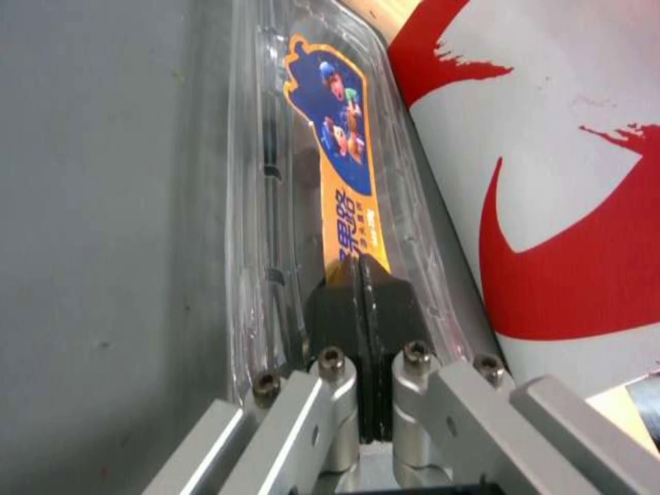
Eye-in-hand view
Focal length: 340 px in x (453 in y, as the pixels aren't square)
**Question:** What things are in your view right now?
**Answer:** Gripper, clear plastic tray, cartoon card, grey surface, white and red printed item

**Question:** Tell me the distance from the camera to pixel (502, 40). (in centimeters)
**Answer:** 24.9cm

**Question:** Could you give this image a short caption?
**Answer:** A robot gripper reaches toward a colourful card in a clear plastic tray.

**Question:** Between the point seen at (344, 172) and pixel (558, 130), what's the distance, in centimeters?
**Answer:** 15.7cm

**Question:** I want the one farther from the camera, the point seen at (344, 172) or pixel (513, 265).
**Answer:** Pixel (513, 265)

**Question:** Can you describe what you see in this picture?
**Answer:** My gripper's jaws are closed near one end of an orange and blue cartoon card that lies in a clear plastic tray, with a grey surface on one side and a white and red printed item on the other.

